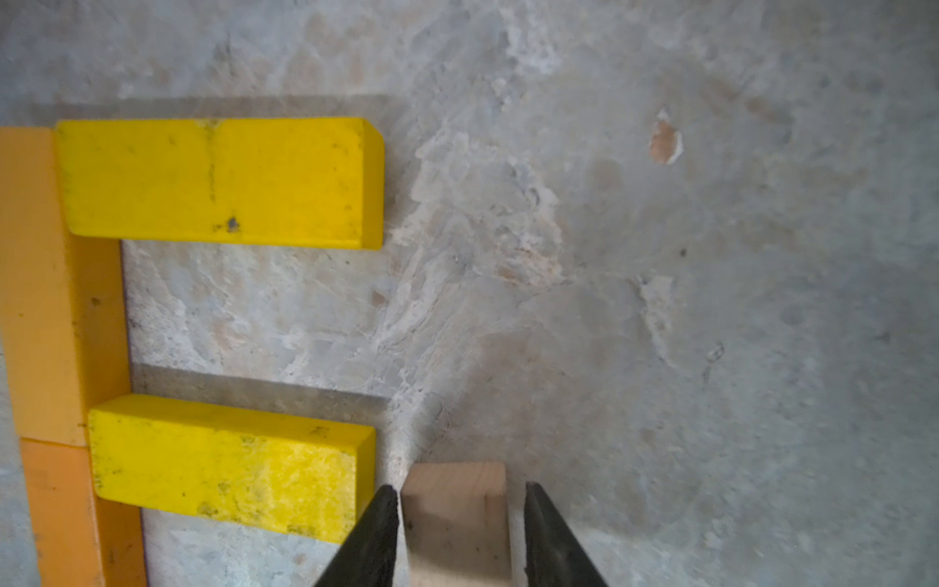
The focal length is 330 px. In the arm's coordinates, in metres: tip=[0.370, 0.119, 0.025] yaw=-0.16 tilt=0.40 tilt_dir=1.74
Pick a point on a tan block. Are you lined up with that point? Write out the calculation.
Tan block: pixel (457, 517)
Where the gripper would land: (457, 499)
Gap right in the picture: about 0.002 m
Gap up in the picture: about 0.001 m
Picture right, in the arm's axes = (cos(yaw), sin(yaw)) = (cos(-0.16), sin(-0.16)) = (0.987, -0.159)
Picture up, in the arm's axes = (-sin(yaw), cos(yaw)) = (0.159, 0.987)
Move = gap right * picture right + gap up * picture up = 0.002 * (0.987, -0.159) + 0.001 * (0.159, 0.987) = (0.002, 0.001) m
Goal = tip + move = (0.370, 0.119) + (0.002, 0.001) = (0.372, 0.120) m
Length of the move = sqrt(0.002^2 + 0.001^2) = 0.002 m
Lined up (within 0.02 m)? 0.002 < 0.02, so yes
